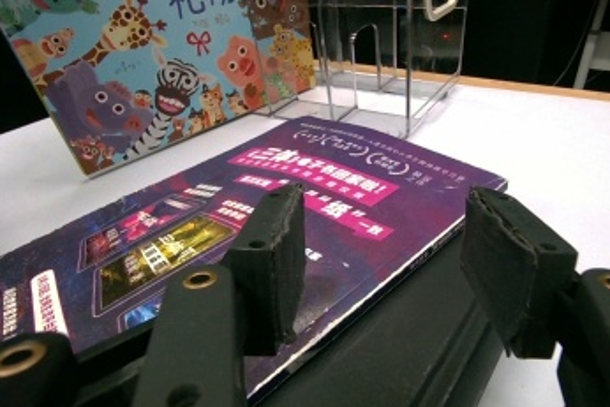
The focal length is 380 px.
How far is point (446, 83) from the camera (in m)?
0.400
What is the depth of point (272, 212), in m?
0.091
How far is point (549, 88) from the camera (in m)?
0.426
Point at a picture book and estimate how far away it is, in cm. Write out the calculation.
Pixel: (147, 64)
Opposite edges: (32, 82), (312, 82)
Apparent span = 312 - 32 = 280 px
True span: about 26.4 cm
Depth = focal length * true span / apparent span = 380 * 26.4 / 280 = 35.8 cm
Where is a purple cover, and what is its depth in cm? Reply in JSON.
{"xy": [74, 286], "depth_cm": 17.7}
